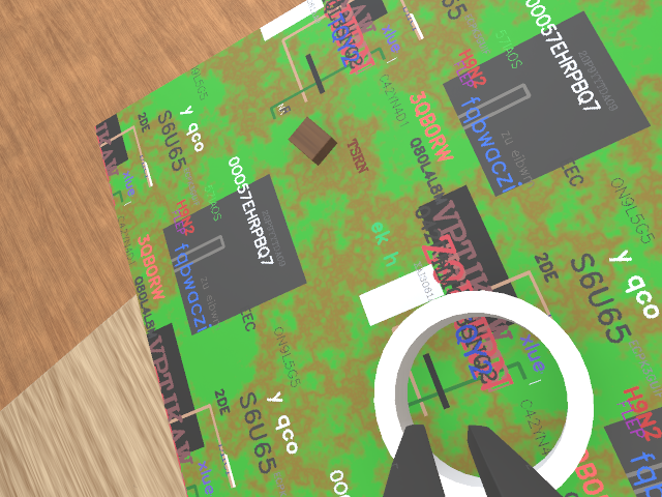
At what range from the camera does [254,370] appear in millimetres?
338

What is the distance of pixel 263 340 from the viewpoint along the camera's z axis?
0.340 m

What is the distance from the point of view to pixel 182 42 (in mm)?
1305

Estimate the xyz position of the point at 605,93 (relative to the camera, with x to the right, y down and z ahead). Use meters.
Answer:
(0.135, -0.076, 0.297)

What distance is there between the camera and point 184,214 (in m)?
0.375

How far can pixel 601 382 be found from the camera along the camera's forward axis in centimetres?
27.5

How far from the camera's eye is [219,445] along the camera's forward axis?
1.108 feet

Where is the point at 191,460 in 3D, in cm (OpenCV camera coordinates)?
(-7.8, 11.9, 34.2)

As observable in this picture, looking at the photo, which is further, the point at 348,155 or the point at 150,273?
the point at 150,273

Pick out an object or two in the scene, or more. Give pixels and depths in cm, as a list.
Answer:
- block (312, 141): 34.0 cm

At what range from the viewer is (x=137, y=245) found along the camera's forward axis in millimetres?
384

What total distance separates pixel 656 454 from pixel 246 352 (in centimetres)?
20.8

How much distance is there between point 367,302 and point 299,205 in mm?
70

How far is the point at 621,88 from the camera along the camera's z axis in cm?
29.5

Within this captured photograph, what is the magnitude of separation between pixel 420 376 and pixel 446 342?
2.2 centimetres

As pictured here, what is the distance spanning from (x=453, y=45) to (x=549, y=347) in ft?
0.561
